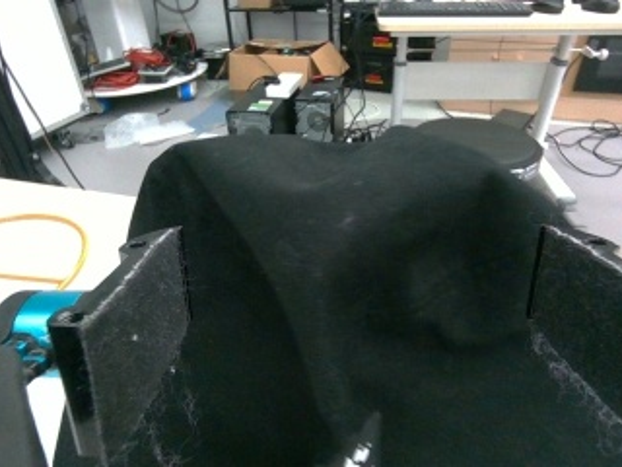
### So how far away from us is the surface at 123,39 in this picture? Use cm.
270.1 centimeters.

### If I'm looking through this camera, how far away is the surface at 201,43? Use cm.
315.5 centimeters.

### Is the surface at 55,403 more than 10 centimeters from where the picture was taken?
Yes.

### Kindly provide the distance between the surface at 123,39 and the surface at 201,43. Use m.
0.619 meters.

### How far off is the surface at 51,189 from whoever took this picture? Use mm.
450 millimeters.

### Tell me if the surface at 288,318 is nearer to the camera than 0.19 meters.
Yes.

